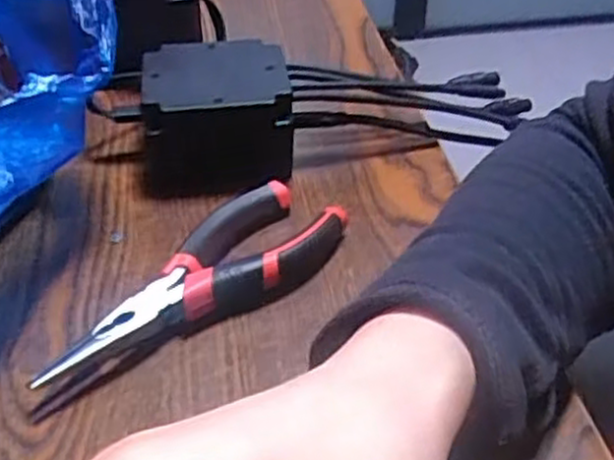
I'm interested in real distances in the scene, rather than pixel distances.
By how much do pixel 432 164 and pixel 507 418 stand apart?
0.23m

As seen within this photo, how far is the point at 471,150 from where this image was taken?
44.0 centimetres

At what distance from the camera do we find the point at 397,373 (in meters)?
0.19

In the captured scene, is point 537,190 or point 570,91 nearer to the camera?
point 537,190

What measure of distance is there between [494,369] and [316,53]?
35.1cm

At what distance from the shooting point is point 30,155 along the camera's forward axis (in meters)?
0.31

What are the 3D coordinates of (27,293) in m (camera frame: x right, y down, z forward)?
(-0.127, 0.029, 0.343)

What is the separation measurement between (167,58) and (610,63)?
6.661ft

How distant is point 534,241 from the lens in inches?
10.19

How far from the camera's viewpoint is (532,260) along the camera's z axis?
0.830ft

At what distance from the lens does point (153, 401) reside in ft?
0.98

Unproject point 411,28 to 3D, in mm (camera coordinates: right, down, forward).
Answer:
(262, -504, 1921)

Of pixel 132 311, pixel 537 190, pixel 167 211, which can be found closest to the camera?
pixel 537 190

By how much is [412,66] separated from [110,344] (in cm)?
147.4

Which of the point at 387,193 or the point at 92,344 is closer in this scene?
the point at 92,344

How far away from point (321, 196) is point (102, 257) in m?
0.12

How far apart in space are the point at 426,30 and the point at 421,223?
5.443 ft

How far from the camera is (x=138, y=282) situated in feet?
1.16

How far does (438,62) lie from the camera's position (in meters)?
1.99

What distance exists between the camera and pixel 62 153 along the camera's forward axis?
32.7cm

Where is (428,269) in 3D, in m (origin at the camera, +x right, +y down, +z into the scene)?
(0.035, 0.012, 0.224)

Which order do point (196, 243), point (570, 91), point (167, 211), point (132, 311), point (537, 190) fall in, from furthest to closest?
point (570, 91) > point (167, 211) > point (196, 243) > point (132, 311) > point (537, 190)
